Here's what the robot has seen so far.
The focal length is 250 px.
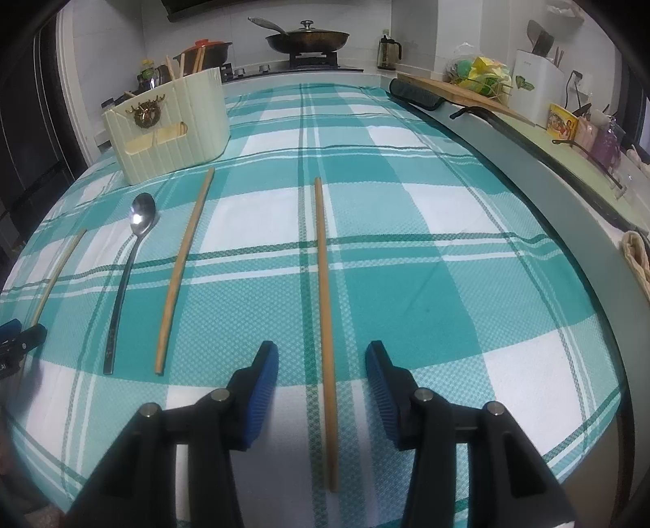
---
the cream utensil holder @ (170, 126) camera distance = 21.8 centimetres
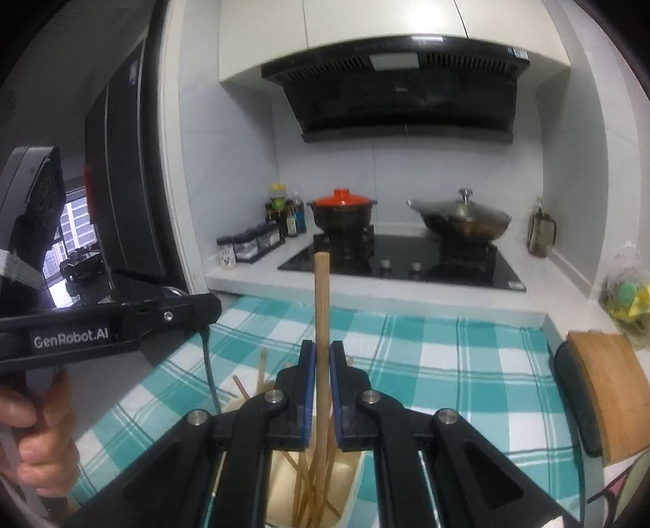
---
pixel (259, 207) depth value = 103.6 centimetres
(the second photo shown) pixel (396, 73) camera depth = 60.1 centimetres
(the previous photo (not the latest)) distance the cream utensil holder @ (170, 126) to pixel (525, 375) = 40.4 centimetres
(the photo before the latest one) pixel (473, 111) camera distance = 25.3 centimetres
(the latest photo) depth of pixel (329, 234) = 86.6 centimetres
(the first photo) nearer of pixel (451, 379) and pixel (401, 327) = pixel (451, 379)
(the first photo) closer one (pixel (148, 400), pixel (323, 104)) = pixel (148, 400)
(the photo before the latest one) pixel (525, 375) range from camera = 10.3 centimetres
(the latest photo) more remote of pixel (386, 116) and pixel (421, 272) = pixel (386, 116)
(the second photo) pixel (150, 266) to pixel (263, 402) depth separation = 77.3 centimetres
